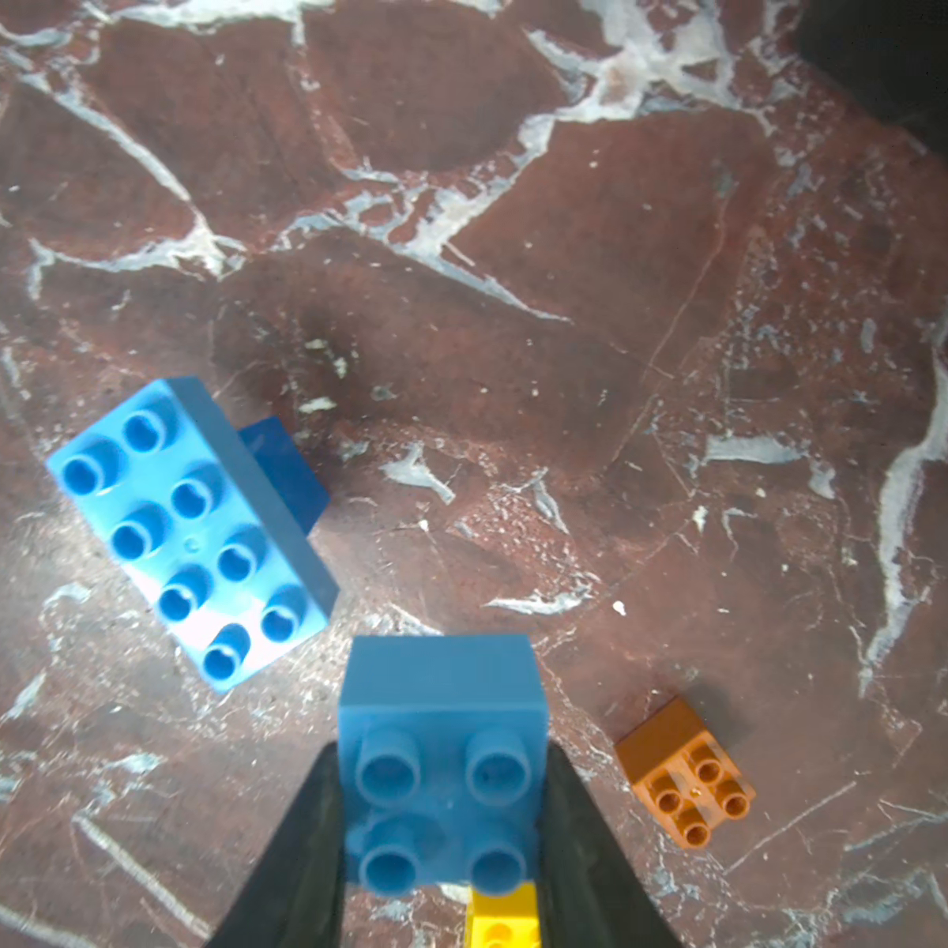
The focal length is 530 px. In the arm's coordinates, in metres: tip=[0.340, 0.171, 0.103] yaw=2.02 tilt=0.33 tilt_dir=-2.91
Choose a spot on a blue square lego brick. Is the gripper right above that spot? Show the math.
Blue square lego brick: pixel (443, 702)
Where the gripper would land: (442, 769)
Error right in the image: about 0.000 m
Error up in the image: about 0.020 m
Image right, in the arm's axes = (cos(yaw), sin(yaw)) = (cos(2.02), sin(2.02)) = (-0.434, 0.901)
Image up, in the arm's axes = (-sin(yaw), cos(yaw)) = (-0.901, -0.434)
Move = error right * image right + error up * image up = 0.000 * (-0.434, 0.901) + 0.020 * (-0.901, -0.434) = (-0.018, -0.009) m
Goal = tip + move = (0.340, 0.171) + (-0.018, -0.009) = (0.322, 0.162) m
Distance to move = sqrt((-0.018)^2 + (-0.009)^2) = 0.02012 m
Lined up (within 0.02 m)? 0.02012 >= 0.02, so no
